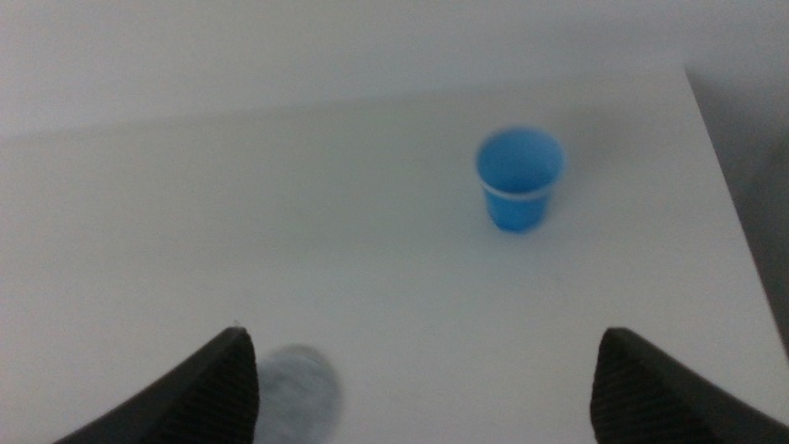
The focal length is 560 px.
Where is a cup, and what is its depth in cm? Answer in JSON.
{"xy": [522, 160], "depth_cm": 46.9}
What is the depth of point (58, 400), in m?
0.478
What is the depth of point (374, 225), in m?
0.520
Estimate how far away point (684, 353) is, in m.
0.413
